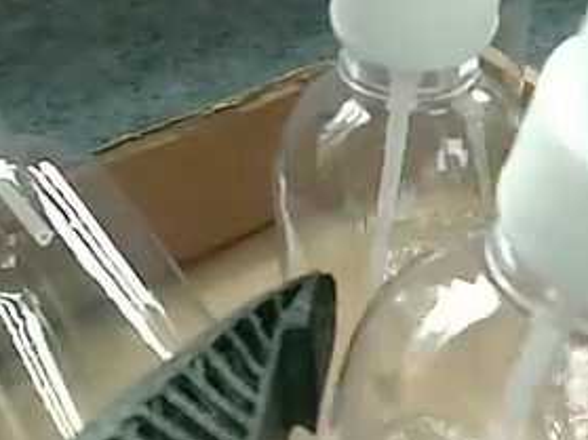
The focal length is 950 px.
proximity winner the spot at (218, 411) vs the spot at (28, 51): spot at (218, 411)
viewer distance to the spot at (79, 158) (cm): 19.4
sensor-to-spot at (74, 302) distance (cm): 18.0
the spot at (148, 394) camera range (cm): 10.3
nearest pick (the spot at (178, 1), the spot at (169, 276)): spot at (169, 276)
